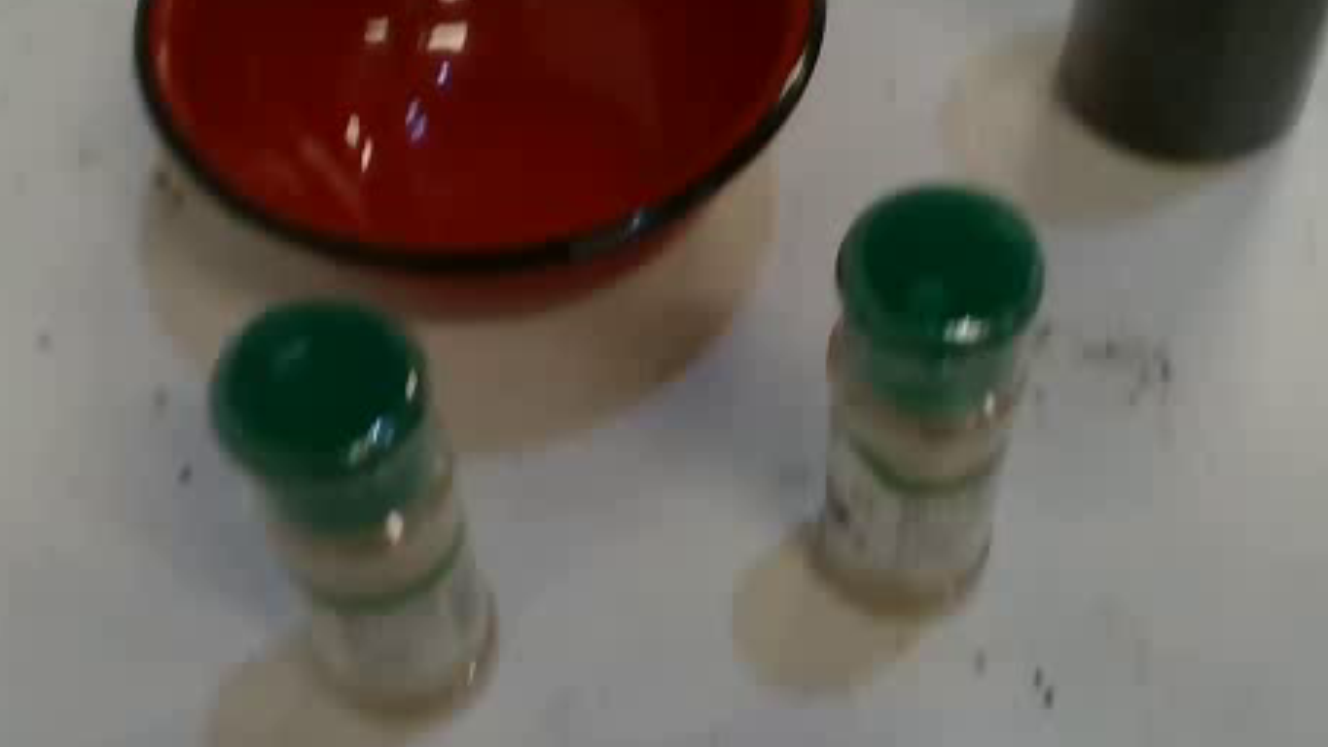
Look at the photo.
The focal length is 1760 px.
For the jar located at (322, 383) to be kept by the crop, which half of the frame should be trimmed off, left or right?
Options: left | right
Answer: right
Rotate the picture 90 degrees anticlockwise: which edge, bottom or top, is the jar now closer to?
Options: top | bottom
Answer: bottom
